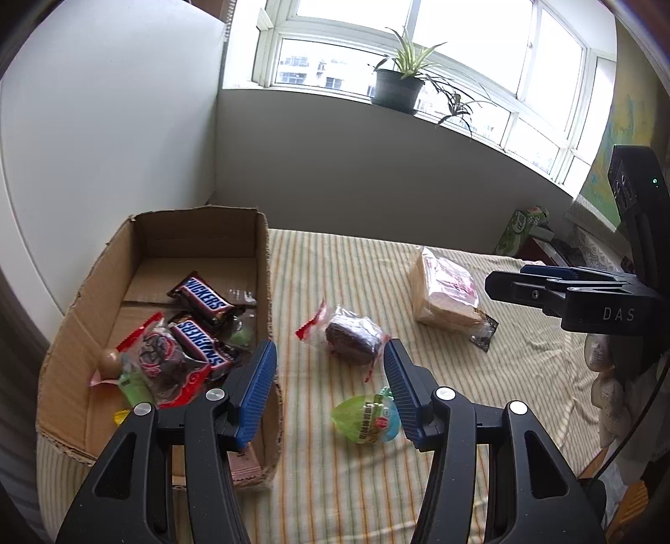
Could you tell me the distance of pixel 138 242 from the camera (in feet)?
0.784

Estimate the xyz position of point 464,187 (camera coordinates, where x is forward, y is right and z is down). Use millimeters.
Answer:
(753, 454, -307)

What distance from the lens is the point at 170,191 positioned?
407 millimetres

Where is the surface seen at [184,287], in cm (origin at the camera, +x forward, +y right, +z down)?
(21.1, -13.5, 0.9)

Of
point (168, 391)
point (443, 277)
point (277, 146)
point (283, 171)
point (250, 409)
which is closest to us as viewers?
point (250, 409)

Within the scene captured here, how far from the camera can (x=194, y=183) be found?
1.719 ft

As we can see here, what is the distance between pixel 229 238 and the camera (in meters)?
0.276

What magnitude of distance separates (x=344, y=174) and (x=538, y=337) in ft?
2.089

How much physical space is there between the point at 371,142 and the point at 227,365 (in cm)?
67.7

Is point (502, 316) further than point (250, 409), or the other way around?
point (502, 316)

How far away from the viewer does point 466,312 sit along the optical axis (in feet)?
0.796

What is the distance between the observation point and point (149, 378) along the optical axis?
0.448 ft

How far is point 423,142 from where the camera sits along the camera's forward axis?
64.8 centimetres

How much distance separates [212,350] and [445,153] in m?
0.798

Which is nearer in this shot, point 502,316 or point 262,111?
point 502,316

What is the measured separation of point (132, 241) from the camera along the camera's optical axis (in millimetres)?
227

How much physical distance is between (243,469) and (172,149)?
503 millimetres

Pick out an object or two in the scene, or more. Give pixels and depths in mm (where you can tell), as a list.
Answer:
- cardboard box (260,268)
- clear wrapper (352,341)
- striped cloth (356,481): 138 mm
- red-edged packet (163,364): 142 mm
- green packet (364,418): 162 mm
